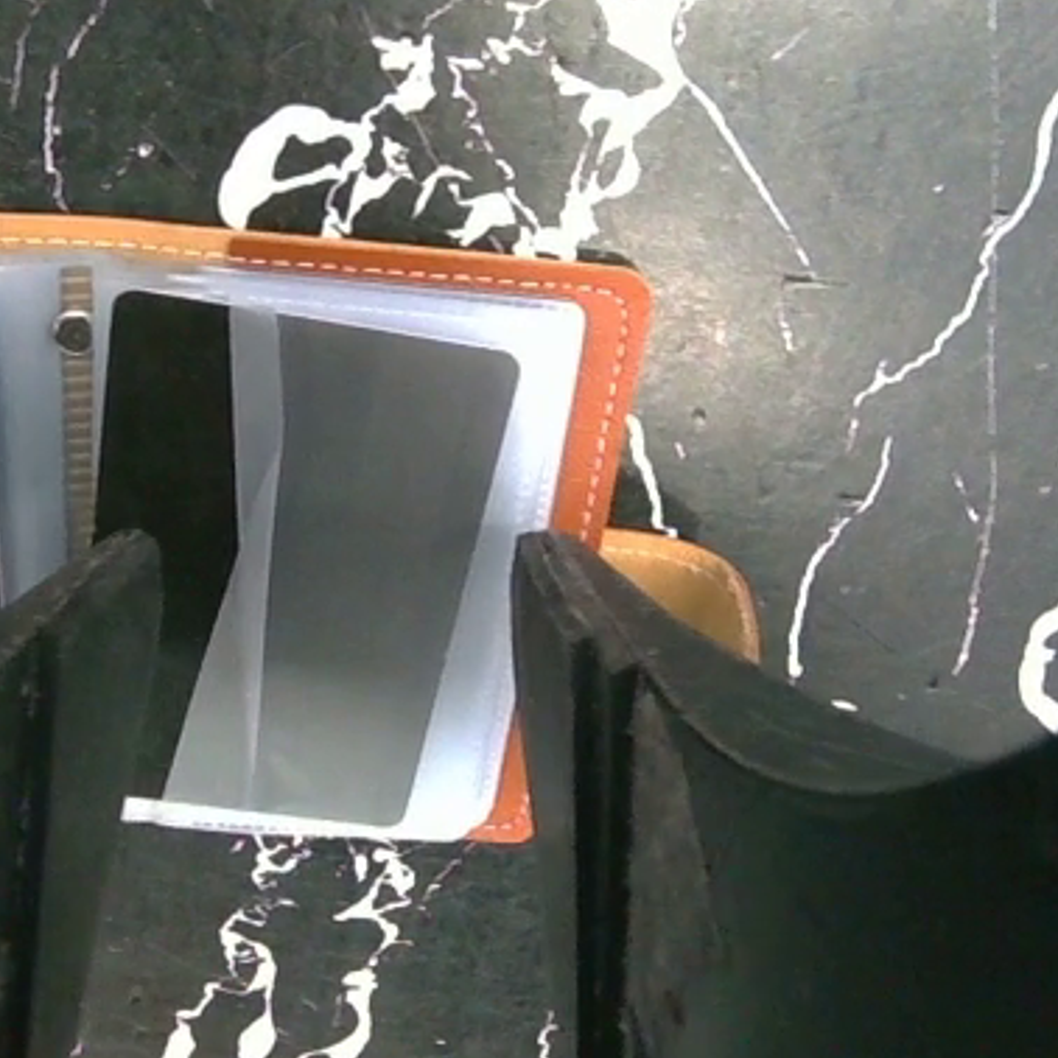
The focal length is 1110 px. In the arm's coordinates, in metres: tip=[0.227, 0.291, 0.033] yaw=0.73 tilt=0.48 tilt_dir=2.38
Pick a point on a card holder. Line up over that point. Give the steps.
Card holder: pixel (340, 424)
Going straight down, the gripper lands at: (339, 510)
Error right in the picture ≈ 0.000 m
Error up in the picture ≈ 0.013 m
Picture right, in the arm's axes = (cos(yaw), sin(yaw)) = (cos(0.73), sin(0.73)) = (0.745, 0.667)
Picture up, in the arm's axes = (-sin(yaw), cos(yaw)) = (-0.667, 0.745)
Move = error right × picture right + error up × picture up = 0.000 × (0.745, 0.667) + 0.013 × (-0.667, 0.745) = (-0.009, 0.010) m
Target = tip + move = (0.227, 0.291) + (-0.009, 0.010) = (0.218, 0.301) m
Length of the move = √((-0.009)² + 0.010²) = 0.013 m
Lined up before the move (within 0.02 m)? 0.013 < 0.02, so yes
